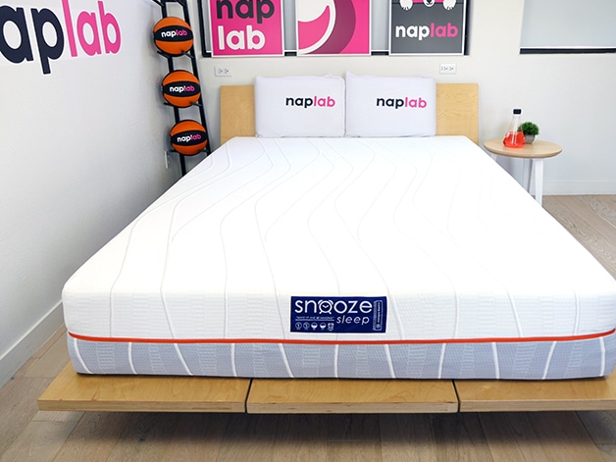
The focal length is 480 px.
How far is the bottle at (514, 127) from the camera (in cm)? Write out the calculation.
Opposite edges: (513, 108), (517, 148)
Physical size ≈ 26.0 cm
Size in the image = √((517 - 513)² + (148 - 108)²) = 40 px
Depth = focal length · physical size / size in the image = 480 · 26.0 / 40 = 312.0 cm
